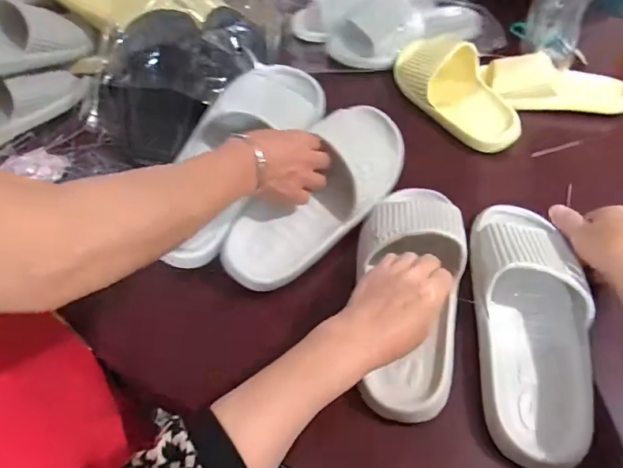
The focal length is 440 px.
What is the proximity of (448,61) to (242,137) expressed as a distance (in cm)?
37.5

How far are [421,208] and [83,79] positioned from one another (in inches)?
22.53

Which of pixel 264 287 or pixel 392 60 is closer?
pixel 264 287

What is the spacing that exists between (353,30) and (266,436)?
26.36 inches

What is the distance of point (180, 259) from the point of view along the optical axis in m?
0.462

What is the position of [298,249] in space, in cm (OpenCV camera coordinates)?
(-1.4, 1.7, 47.8)

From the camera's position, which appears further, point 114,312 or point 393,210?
point 393,210

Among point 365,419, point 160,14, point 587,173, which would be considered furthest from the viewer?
point 587,173

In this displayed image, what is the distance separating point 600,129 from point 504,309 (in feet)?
1.487

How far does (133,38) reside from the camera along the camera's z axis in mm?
595

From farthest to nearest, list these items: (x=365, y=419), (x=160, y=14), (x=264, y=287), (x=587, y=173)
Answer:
(x=587, y=173) → (x=160, y=14) → (x=264, y=287) → (x=365, y=419)

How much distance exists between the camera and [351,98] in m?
0.682

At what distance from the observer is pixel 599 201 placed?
2.275 ft

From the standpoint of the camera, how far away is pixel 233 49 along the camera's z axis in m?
0.627

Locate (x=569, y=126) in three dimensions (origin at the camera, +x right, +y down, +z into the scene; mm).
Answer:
(424, -176, 713)

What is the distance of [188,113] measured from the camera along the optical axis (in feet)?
1.937

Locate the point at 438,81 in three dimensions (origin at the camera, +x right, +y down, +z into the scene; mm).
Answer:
(186, -222, 641)

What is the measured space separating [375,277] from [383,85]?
1.378 ft

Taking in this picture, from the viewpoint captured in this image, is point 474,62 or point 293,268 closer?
point 293,268

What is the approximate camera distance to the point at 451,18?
2.465 feet

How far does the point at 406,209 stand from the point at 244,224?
186 mm

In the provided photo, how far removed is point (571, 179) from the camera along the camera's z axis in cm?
72.4

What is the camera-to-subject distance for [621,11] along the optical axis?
1.333 m
